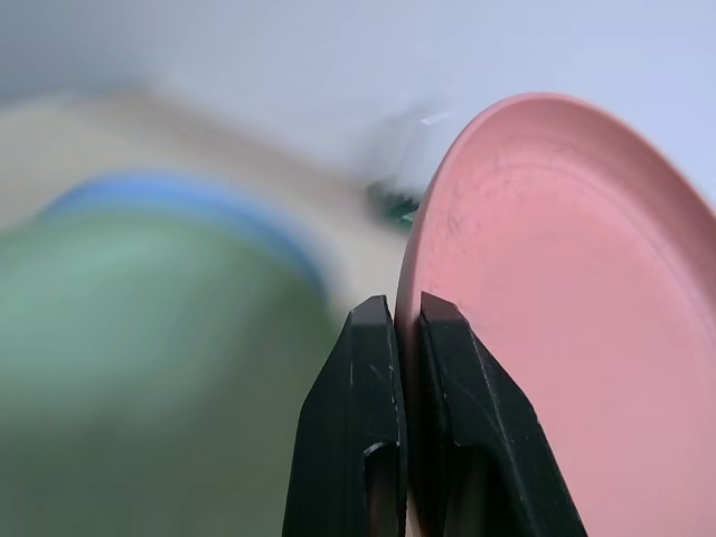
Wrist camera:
is the point at (411, 496) behind the point at (612, 411) depth-wise -> Nope
What's the range from the camera to the point at (462, 192)? Answer in millimetres. -> About 138 millimetres
Quick sanity check: the point at (578, 361) more than 90 millimetres out from the camera? -> Yep
Do you think the point at (631, 222) or the point at (555, 122) is closer to the camera? -> The point at (555, 122)
The point at (450, 336) — depth? Answer in millimetres. -> About 76 millimetres
How much distance lies between the point at (411, 496) and the point at (631, 222), point to point? Answer in millimetres. -> About 175 millimetres
